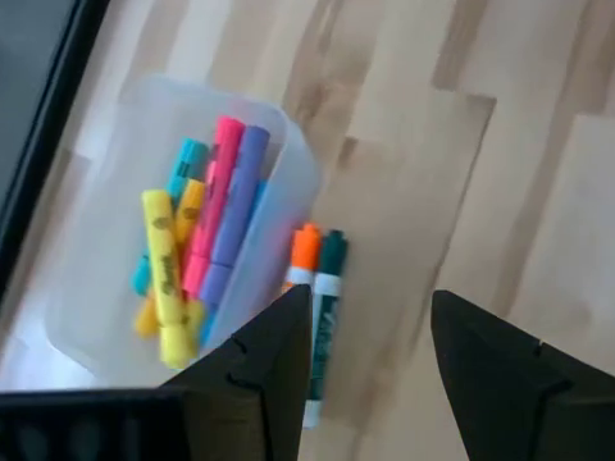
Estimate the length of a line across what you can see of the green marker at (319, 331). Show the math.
Actual size ≈ 12.1 cm
Edge pixels: (305, 427), (335, 230)
Apparent size = sqrt((335 - 305)^2 + (427 - 230)^2) = 199 px
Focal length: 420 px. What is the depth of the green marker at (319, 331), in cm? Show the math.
Distance = focal length * actual size / apparent size = 420 * 12.1 / 199 = 25.5 cm
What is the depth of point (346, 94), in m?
0.29
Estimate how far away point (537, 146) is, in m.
0.24
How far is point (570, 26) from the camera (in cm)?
24.5
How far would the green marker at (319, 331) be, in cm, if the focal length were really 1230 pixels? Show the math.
Distance = focal length * actual size / apparent size = 1230 * 12.1 / 199 = 74.8 cm
